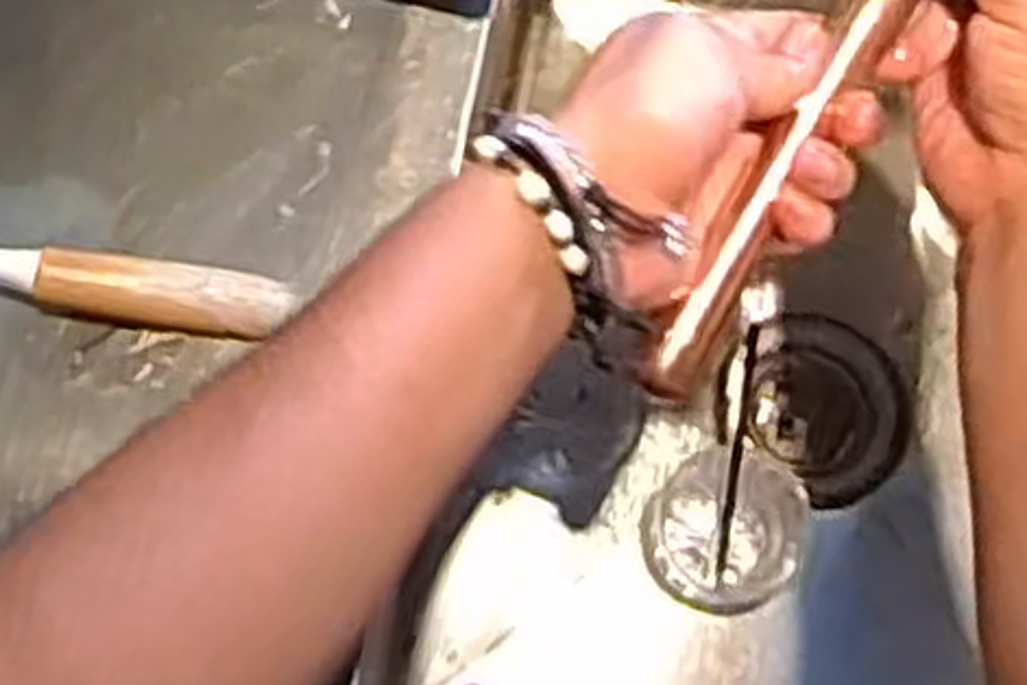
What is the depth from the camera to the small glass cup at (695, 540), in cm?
88.2
